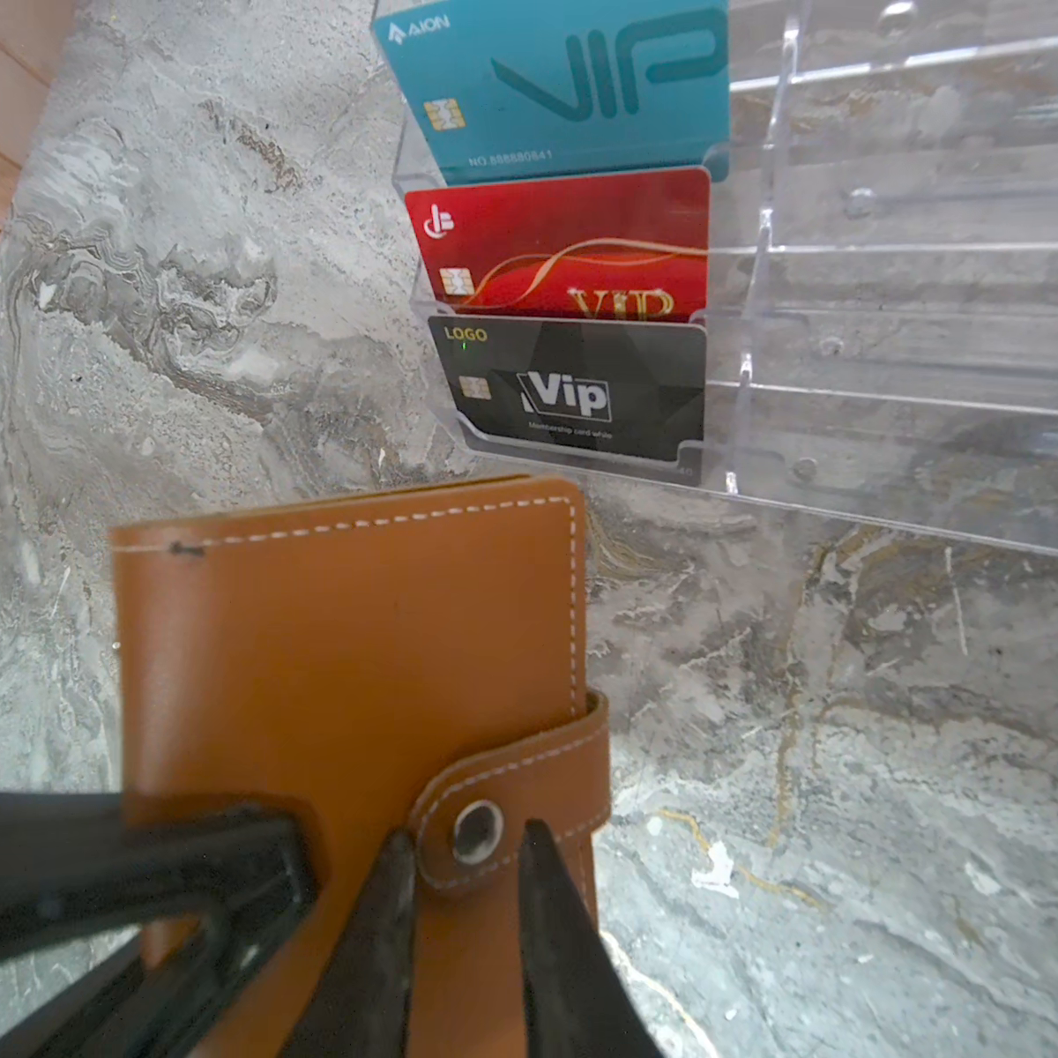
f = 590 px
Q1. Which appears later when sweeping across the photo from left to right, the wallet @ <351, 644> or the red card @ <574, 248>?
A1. The red card.

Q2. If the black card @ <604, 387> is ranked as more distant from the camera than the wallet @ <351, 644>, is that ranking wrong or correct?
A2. Correct.

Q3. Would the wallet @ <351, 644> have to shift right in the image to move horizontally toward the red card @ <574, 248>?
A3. Yes.

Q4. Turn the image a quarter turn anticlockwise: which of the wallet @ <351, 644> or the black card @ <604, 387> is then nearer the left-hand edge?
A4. The black card.

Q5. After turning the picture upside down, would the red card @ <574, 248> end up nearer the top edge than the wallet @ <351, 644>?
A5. No.

